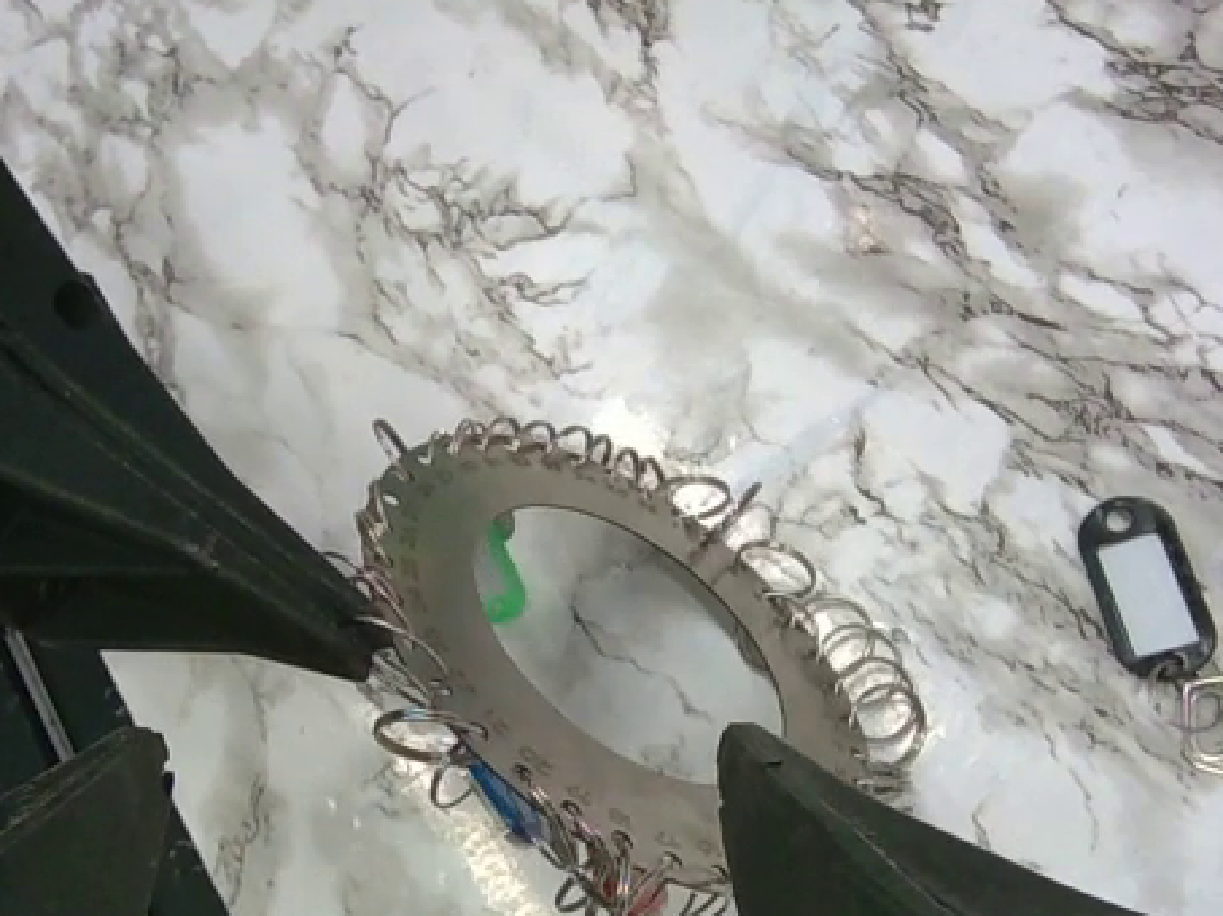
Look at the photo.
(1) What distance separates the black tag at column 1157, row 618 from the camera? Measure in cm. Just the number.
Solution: 26.2
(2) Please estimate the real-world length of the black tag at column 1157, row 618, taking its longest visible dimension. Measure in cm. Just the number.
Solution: 4.8
